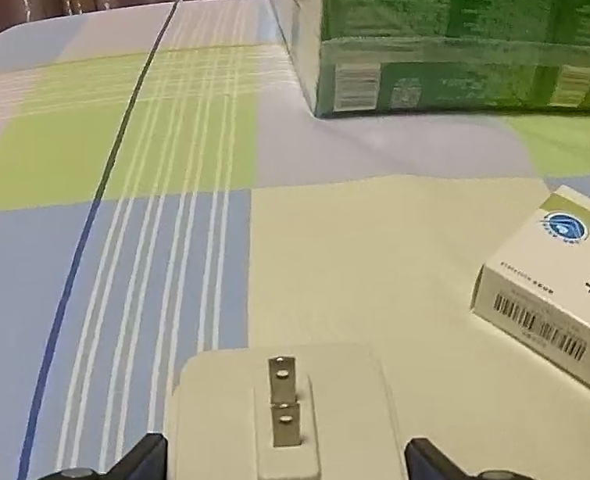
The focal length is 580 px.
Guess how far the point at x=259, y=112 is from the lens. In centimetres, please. 31.5 centimetres
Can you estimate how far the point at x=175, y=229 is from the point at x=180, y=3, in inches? 11.8 inches
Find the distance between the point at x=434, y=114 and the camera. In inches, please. 12.4 inches
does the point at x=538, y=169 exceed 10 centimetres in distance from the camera yes
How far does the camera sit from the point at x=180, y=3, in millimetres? 464 millimetres
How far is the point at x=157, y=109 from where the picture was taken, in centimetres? 32.2 centimetres
